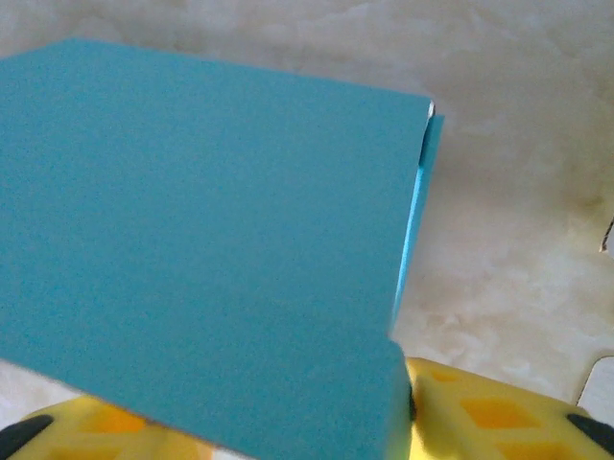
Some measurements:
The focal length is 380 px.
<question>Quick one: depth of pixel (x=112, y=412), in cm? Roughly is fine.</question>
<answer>around 7 cm</answer>
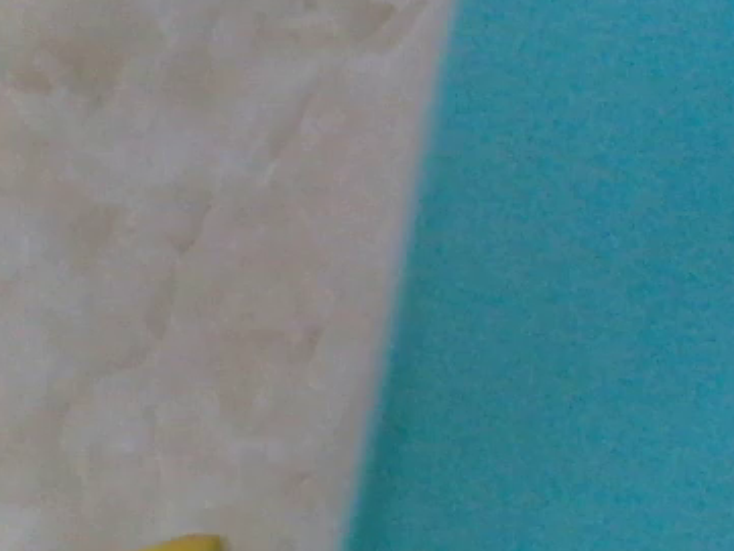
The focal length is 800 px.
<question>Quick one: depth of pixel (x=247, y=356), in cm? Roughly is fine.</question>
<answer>around 21 cm</answer>
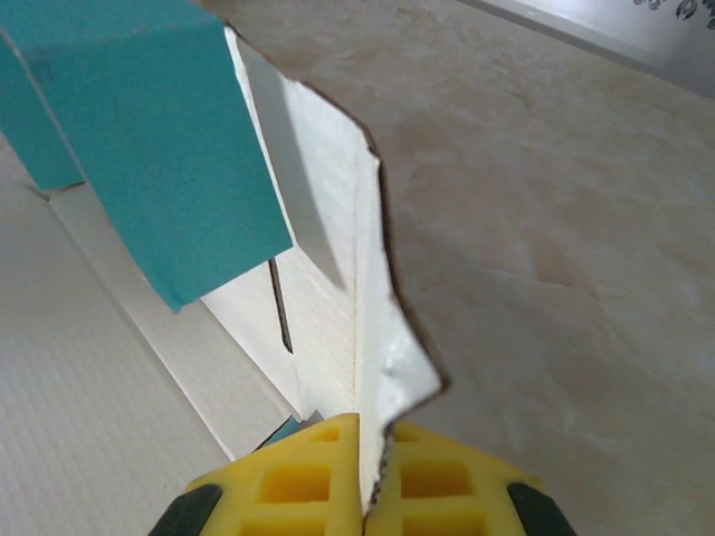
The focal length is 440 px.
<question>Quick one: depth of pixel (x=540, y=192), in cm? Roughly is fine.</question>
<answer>around 27 cm</answer>
